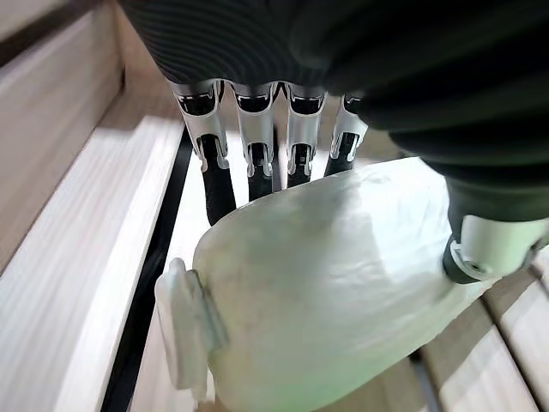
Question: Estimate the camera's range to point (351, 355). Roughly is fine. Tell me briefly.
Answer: Roughly 11cm.

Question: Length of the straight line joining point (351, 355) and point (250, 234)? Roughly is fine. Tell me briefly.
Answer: Close to 6cm.

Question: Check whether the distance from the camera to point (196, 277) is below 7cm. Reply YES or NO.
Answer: NO.

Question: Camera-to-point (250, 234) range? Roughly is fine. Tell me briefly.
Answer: Depth: 11cm.

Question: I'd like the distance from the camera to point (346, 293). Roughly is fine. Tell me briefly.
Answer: 11cm or so.

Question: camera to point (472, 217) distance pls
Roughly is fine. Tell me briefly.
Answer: Roughly 9cm from the viewpoint.

